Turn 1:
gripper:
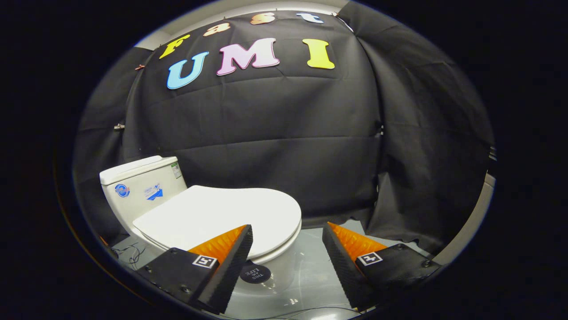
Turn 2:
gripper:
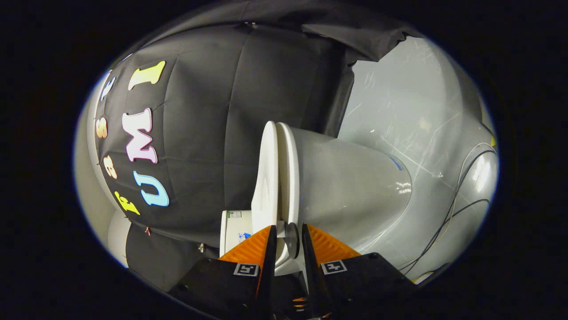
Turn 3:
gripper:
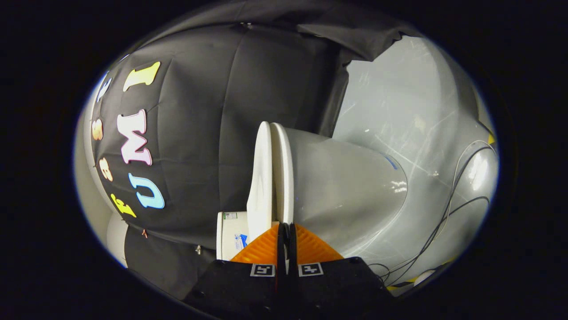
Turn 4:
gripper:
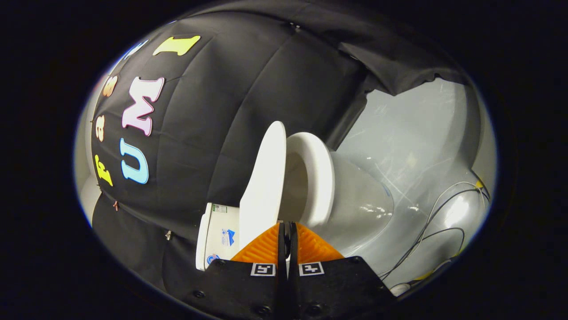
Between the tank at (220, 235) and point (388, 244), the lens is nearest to point (388, 244).
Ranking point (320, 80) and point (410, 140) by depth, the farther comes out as point (320, 80).
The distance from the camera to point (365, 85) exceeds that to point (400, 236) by 347 millimeters.
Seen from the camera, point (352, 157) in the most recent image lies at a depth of 660 millimeters.
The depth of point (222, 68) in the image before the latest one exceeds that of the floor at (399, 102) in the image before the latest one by 122 millimeters.
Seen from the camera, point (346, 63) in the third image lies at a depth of 555 millimeters.
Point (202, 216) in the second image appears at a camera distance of 867 millimeters.
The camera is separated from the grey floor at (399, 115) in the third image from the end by 346 millimeters.
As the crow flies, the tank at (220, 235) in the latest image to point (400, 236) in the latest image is 607 millimeters.
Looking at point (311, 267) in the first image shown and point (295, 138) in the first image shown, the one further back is point (295, 138) in the first image shown.
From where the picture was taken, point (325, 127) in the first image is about 707 millimeters away.
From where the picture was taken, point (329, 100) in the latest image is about 663 millimeters away.
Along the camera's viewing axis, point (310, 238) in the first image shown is 621 millimeters out.
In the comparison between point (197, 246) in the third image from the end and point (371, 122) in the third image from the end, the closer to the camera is point (371, 122) in the third image from the end.
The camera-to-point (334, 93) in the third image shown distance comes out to 638 millimeters.
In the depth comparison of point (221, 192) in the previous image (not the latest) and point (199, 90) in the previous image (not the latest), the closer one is point (199, 90) in the previous image (not the latest).
